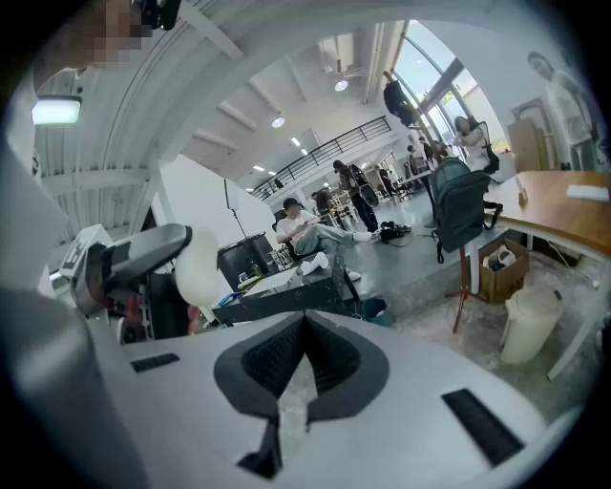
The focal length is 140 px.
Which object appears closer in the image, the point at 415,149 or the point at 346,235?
the point at 346,235

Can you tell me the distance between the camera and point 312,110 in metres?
5.138

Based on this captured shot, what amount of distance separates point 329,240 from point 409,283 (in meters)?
0.859

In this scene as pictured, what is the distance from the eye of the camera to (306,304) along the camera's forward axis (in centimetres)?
68.2

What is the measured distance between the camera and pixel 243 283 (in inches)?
48.99

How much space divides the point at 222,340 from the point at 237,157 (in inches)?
329.93

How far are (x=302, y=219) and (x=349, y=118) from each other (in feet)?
20.960

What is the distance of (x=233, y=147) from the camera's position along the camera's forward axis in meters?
5.609

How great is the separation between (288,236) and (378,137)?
20.711ft

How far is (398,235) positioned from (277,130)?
23.224 ft

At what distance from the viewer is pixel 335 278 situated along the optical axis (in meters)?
0.665

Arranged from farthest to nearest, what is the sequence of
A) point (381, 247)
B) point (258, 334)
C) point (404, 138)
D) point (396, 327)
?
1. point (404, 138)
2. point (381, 247)
3. point (396, 327)
4. point (258, 334)

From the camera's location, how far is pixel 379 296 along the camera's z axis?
1090 mm

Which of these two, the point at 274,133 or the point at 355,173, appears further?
the point at 274,133

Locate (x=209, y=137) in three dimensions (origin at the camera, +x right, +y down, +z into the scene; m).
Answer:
(-3.866, -4.223, 4.322)

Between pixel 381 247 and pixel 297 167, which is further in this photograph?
pixel 297 167

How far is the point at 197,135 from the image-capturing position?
3.891 m

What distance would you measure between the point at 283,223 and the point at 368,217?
1.602 m

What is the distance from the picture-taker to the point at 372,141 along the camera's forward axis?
504.3 cm

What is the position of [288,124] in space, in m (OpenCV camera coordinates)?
(-0.830, -5.573, 5.640)

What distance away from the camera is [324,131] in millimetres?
5730

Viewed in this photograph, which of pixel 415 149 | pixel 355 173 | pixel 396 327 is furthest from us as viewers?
pixel 415 149

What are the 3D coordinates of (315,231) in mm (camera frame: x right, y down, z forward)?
(98, -119, 1526)
